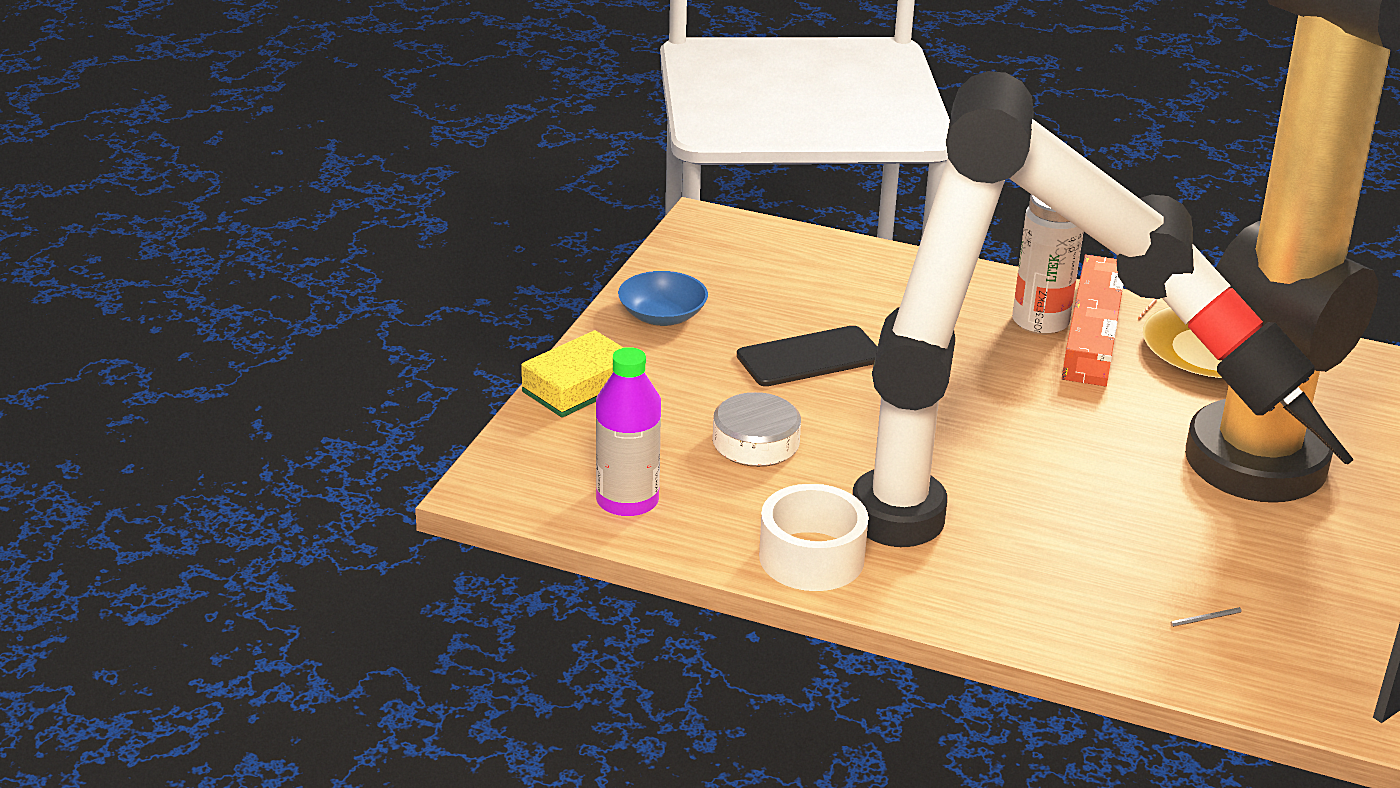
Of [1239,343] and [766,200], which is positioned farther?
[766,200]

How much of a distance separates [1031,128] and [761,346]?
1.762 ft

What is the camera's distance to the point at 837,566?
1780mm

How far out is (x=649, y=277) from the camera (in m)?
2.196

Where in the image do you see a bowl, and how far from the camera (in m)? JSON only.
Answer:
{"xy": [663, 297], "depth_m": 2.195}

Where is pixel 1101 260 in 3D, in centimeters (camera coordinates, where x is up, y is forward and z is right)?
(14.7, 222.5, 44.1)

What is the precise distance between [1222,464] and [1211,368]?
0.712ft

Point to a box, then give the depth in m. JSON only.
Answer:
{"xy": [1093, 322], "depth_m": 2.114}

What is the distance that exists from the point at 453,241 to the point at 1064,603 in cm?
214.3

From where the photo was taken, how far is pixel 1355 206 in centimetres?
178.9

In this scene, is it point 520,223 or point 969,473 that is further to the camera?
point 520,223

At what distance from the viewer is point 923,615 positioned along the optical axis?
69.54 inches

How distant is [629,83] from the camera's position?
4322 millimetres

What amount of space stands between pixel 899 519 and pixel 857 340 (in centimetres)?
34.5

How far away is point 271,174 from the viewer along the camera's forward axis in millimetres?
3929

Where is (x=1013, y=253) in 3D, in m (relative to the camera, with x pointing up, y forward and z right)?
(0.260, 3.752, 0.581)

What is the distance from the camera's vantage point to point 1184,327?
217.3 centimetres

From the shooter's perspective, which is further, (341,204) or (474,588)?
(341,204)

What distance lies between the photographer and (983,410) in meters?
2.038
